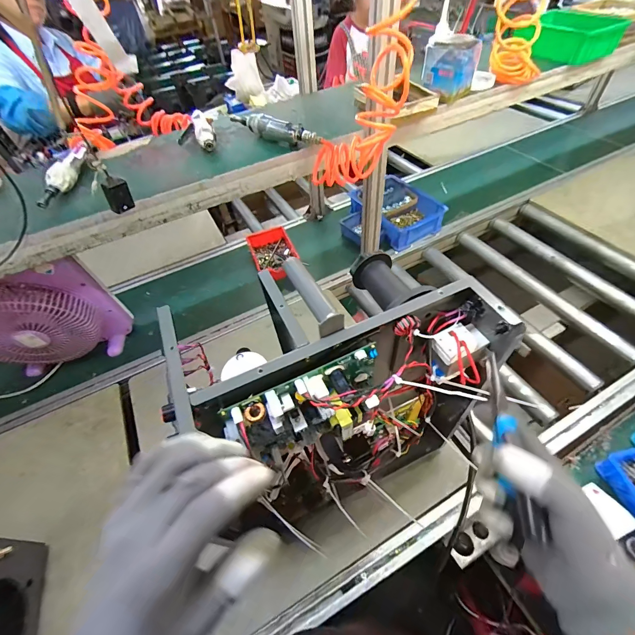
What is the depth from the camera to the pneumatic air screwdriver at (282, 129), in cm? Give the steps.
Edges: (229, 114), (319, 144)
True size parallel to the image plane ≈ 21.0 cm
Size in the image = √((319 − 229)² + (144 − 114)²) = 95 px
Focal length ≈ 320 px
Depth = focal length × true size / size in the image = 320 × 21.0 / 95 = 70.7 cm
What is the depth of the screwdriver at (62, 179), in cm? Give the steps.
Edges: (85, 143), (38, 207)
True size parallel to the image plane ≈ 15.6 cm
Size in the image = √((85 − 38)² + (207 − 143)²) = 79 px
Depth = focal length × true size / size in the image = 320 × 15.6 / 79 = 63.2 cm
